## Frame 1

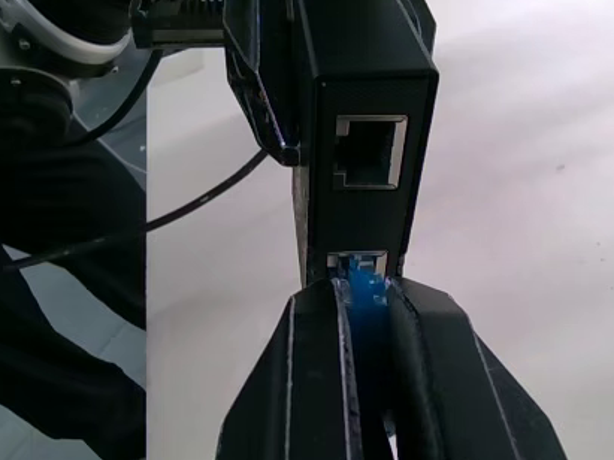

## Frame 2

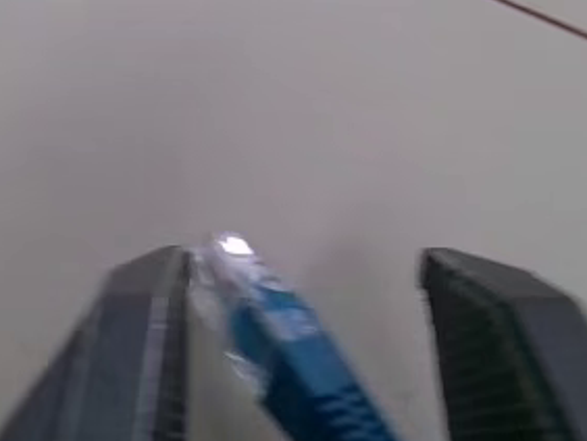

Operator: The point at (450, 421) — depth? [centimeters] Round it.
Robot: 10
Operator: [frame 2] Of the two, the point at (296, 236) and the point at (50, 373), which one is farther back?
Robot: point at (296, 236)
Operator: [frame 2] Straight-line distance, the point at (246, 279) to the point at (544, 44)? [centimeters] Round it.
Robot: 9
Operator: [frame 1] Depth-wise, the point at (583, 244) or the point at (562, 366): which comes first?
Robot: point at (562, 366)
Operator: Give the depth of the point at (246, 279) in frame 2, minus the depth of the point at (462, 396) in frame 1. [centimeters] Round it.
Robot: 4
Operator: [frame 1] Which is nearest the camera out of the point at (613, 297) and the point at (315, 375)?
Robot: point at (315, 375)
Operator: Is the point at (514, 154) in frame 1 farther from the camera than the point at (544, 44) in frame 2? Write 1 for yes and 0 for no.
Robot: 1
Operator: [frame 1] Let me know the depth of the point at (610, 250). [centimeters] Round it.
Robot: 28
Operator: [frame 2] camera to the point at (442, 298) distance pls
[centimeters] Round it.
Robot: 10
